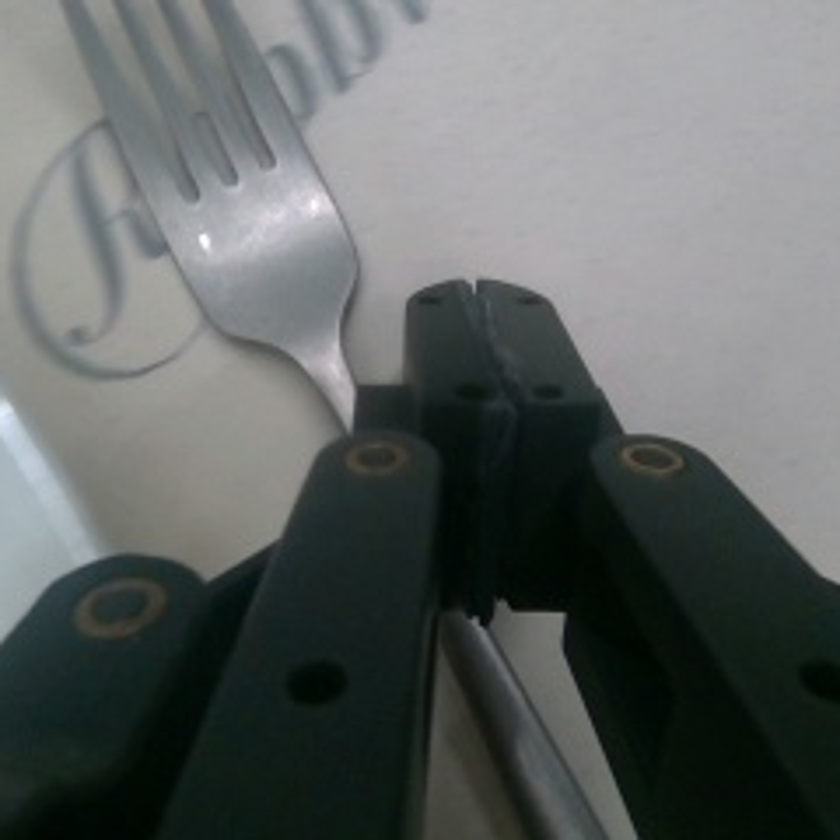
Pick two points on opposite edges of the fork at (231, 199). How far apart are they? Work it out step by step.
Actual size ≈ 2.4 cm
Edge pixels: (164, 233), (311, 161)
Apparent size = √((311 - 164)² + (233 - 161)²) = 164 px
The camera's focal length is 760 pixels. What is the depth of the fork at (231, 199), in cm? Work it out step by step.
Distance from the camera = focal length · actual size / apparent size = 760 · 2.4 / 164 = 11.1 cm
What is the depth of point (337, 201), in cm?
11.2
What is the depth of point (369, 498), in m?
0.074
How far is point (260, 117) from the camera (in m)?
0.112
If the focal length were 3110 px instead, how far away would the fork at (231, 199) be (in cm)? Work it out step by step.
Distance from the camera = focal length · actual size / apparent size = 3110 · 2.4 / 164 = 45.5 cm
